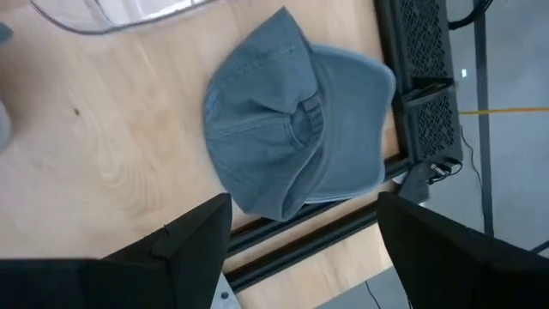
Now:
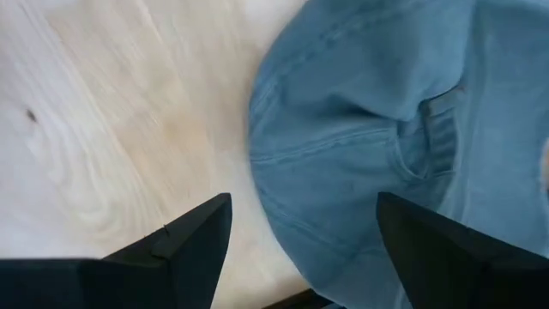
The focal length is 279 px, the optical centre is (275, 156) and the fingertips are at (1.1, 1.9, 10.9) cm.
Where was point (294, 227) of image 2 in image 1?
[232, 177]
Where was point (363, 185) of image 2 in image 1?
[272, 151]
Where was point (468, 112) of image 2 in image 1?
[330, 108]
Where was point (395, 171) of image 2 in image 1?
[291, 143]
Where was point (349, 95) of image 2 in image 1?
[258, 100]
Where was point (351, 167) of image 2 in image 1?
[264, 141]
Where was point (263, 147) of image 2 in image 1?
[211, 128]
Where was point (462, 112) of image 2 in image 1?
[326, 108]
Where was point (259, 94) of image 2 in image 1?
[209, 99]
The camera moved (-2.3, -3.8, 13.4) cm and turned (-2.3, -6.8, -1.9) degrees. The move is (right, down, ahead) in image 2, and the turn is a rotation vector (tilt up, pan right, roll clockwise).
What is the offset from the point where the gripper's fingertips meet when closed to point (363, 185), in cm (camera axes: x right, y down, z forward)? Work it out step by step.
Same point in image 1: (272, 151)
Lens distortion: small
Without the rotation = (272, 151) rotated by (2.3, 6.8, 1.9) degrees = (306, 140)
Shift in x = 306 − 363 = -57 px
Pixels from centre = 306 − 275 = 31 px
Depth = (focal length × move right − pixels from centre × move ahead) ÷ shift = (279 × (-2.3) − 31 × 13.4) ÷ (-57) = (-641.7 − 415.4) ÷ (-57) = -1057.1 ÷ (-57) = 18.5 cm
Right of the camera = (x − centre x) × depth ÷ focal length = (363 − 275) × 18.5 ÷ 279 = 5.8 cm
Down from the camera = (y − centre y) × depth ÷ focal length = (185 − 156) × 18.5 ÷ 279 = 1.9 cm
From the fingertips = (right, down, depth) − fingertips = (5.8, 1.9, 18.5) − (1.1, 1.9, 10.9) = (4.7, 0.0, 7.6) cm
If I closed now, would that point be between the fingertips? no
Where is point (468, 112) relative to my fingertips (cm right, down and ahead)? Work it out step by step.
Same point in image 1: (330, 108)
Lens distortion: small
Without the rotation = (330, 108) rotated by (2.3, 6.8, 1.9) degrees = (368, 97)
Shift in x = 368 − 468 = -100 px
Pixels from centre = 368 − 275 = 93 px
Depth = (focal length × move right − pixels from centre × move ahead) ÷ shift = (279 × (-2.3) − 93 × 13.4) ÷ (-100) = (-641.7 − 1246.2) ÷ (-100) = -1887.9 ÷ (-100) = 18.9 cm
Right of the camera ≈ 13.3 cm
Down from the camera ≈ -3.0 cm
From the fingertips = (right, down, depth) − fingertips = (13.3, -3.0, 18.9) − (1.1, 1.9, 10.9) = (12.2, -4.9, 8.0) cm
If I closed now, would that point be between the fingertips? no
